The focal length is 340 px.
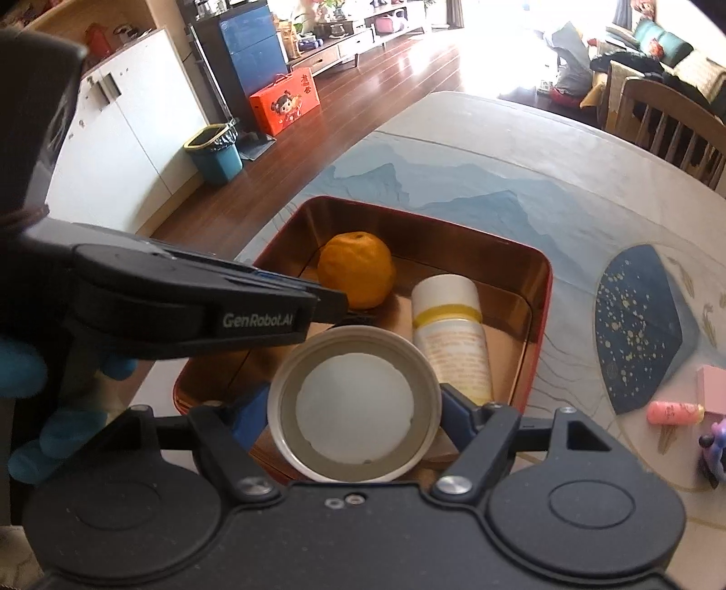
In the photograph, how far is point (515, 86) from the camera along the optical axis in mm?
2071

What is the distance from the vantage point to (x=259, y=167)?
174.0 cm

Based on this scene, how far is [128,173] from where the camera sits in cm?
132.5

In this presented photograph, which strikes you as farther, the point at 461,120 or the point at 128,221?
the point at 128,221

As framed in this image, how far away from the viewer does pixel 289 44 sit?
1.794 meters

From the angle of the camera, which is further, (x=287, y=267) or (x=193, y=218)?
(x=193, y=218)

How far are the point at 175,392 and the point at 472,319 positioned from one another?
0.597ft

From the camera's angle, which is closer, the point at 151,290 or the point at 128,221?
the point at 151,290

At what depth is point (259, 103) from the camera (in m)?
1.688

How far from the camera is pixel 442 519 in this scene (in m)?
0.048

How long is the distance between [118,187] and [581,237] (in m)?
1.838

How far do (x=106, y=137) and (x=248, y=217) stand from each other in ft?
2.856

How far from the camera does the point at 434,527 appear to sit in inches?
1.84

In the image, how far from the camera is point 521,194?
30.4 centimetres

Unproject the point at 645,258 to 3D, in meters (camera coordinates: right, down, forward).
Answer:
(0.286, -0.051, 0.240)

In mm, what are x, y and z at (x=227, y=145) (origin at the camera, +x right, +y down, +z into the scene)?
(-684, -872, 1546)

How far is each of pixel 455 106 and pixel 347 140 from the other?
1525 millimetres
